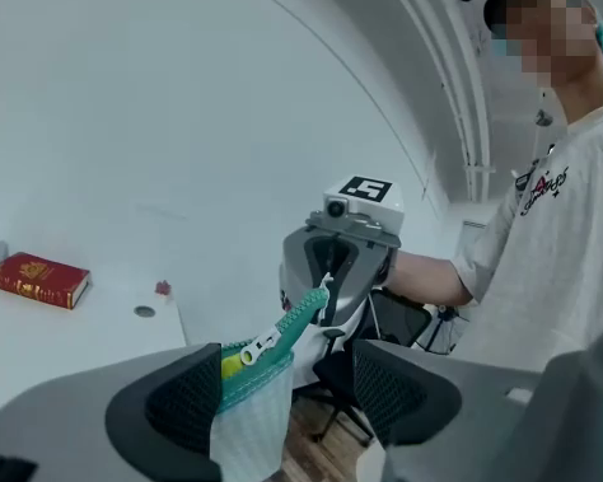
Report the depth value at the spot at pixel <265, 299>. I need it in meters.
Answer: 0.895
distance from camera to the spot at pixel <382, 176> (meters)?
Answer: 1.292
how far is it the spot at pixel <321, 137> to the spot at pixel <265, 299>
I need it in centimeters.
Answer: 84.1
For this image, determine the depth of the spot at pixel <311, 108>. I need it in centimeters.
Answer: 81.6
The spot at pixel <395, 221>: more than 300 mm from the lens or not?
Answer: No.
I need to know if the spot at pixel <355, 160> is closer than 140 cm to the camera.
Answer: Yes.
